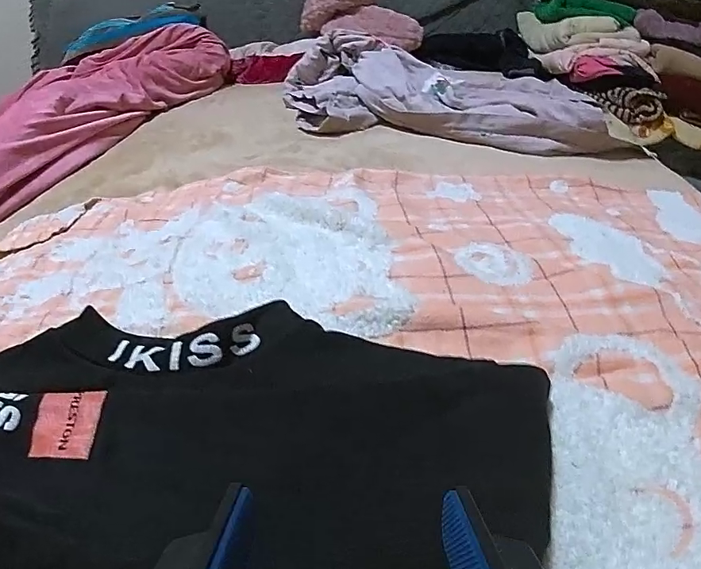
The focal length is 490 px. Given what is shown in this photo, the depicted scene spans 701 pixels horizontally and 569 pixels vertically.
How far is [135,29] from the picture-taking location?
155.4 centimetres

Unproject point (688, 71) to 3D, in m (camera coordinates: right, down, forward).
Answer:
(1.049, -0.742, 1.167)

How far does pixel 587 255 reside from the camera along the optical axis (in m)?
0.384

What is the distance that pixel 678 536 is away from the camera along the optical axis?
157 mm

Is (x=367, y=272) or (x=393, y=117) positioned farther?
(x=393, y=117)

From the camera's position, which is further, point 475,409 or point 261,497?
point 475,409

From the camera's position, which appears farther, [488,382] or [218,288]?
[218,288]

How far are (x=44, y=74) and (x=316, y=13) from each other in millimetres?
925

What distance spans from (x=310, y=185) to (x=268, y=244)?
0.474ft

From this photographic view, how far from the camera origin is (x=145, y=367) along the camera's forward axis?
0.260m

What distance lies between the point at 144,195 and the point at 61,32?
184.1cm

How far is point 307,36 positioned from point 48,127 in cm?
112.8

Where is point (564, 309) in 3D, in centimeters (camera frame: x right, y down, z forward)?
(14.7, 1.2, 31.2)

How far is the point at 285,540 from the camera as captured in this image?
0.167 metres

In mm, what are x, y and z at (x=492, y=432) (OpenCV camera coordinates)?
(66, 66, 209)

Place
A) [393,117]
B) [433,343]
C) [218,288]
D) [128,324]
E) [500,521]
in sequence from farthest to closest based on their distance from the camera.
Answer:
[393,117] → [218,288] → [128,324] → [433,343] → [500,521]

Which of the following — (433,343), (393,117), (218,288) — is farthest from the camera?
(393,117)

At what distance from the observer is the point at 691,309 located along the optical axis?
31.0 cm

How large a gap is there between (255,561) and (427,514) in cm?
7.1

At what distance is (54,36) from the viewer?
1695 mm

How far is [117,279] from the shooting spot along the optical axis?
0.382 metres

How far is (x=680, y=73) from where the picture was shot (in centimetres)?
118.5

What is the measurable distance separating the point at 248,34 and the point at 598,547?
1.955m
